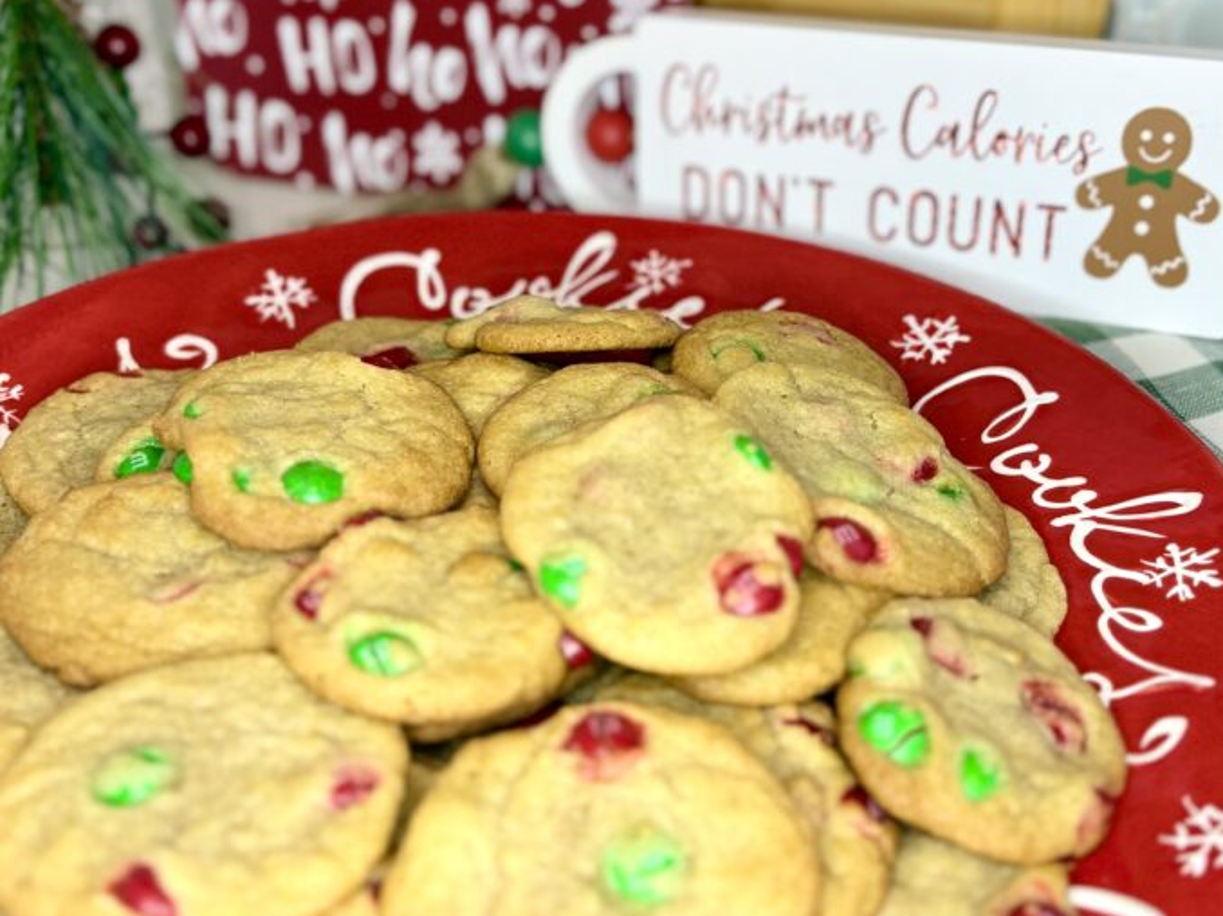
the white handle of sign near <572, 127> depth value - 67.4 centimetres
camera range to the point at <377, 729> - 47.1 centimetres
distance from the white handle of sign near <572, 127> to the point at <377, 729> - 24.5 centimetres
the point at <597, 453>–the point at <1158, 893> distance - 14.5 centimetres
